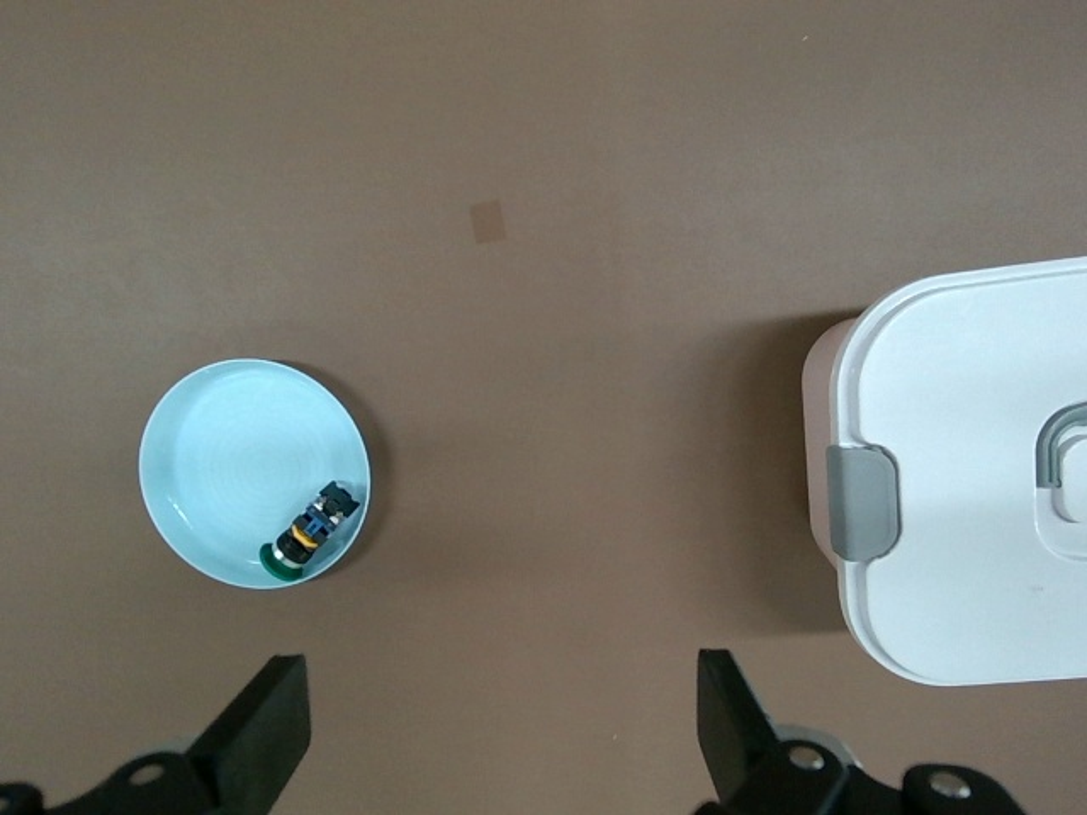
Estimate how far from the lens the light blue plate @ (243, 442) is. 53.2 cm
Does the light blue plate @ (243, 442) have a width larger than 40 cm? Reply YES or NO. NO
